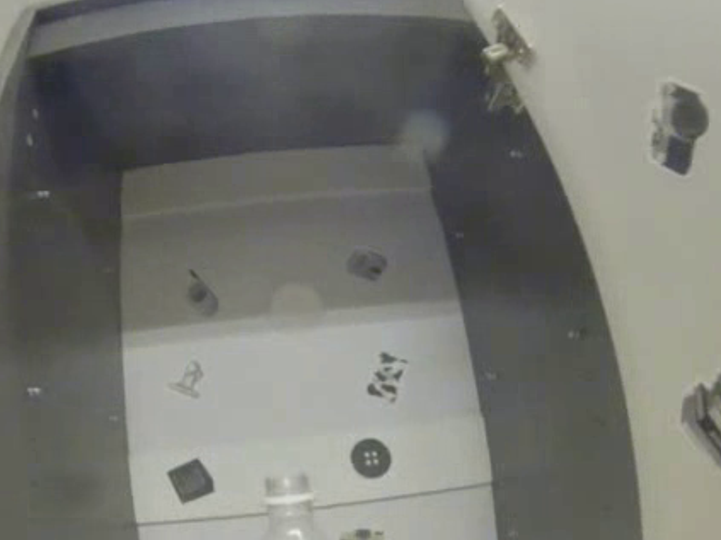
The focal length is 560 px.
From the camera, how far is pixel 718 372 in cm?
20.1

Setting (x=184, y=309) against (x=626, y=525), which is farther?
(x=184, y=309)

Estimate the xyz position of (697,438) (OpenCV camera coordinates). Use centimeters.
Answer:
(16.1, 7.6, 20.9)

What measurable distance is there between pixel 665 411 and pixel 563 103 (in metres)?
0.21

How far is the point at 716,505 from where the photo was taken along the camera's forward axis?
0.613ft

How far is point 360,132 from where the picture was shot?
2.186 feet

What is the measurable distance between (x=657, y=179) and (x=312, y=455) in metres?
0.43

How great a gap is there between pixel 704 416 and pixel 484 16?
0.37 m

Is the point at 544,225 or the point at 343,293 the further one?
the point at 343,293

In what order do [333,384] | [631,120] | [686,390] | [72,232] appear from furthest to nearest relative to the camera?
[333,384]
[72,232]
[631,120]
[686,390]

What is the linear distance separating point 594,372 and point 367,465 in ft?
0.90

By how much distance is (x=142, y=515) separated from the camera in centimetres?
46.8

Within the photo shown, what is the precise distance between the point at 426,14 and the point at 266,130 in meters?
0.26

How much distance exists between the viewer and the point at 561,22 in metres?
0.29

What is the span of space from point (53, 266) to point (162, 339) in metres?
0.21

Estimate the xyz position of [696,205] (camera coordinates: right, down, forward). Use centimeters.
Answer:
(15.1, -4.4, 21.5)

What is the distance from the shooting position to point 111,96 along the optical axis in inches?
18.75

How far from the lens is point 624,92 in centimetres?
25.3

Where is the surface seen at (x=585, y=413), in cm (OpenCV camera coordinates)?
(16.1, 10.4, 34.9)

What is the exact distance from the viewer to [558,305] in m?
0.39

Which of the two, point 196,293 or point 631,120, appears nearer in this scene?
point 631,120

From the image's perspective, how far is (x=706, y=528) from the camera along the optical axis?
190 mm

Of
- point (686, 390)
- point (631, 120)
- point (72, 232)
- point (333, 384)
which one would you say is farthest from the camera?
point (333, 384)
